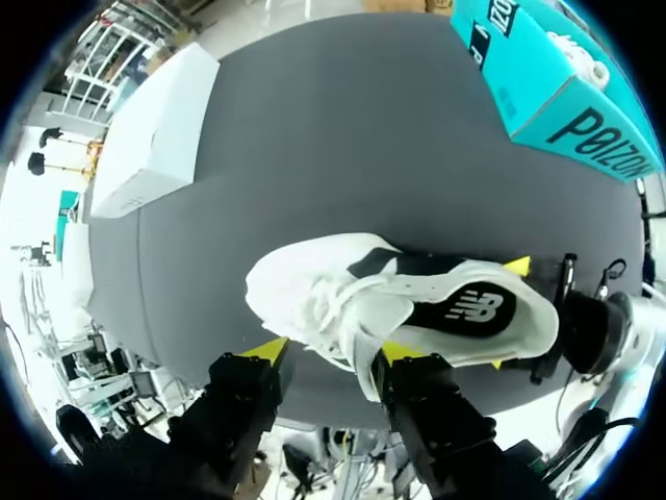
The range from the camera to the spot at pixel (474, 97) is 19.0 cm.
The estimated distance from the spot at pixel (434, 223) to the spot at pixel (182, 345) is 45.7 cm.
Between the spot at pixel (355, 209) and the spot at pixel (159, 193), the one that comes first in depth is the spot at pixel (355, 209).
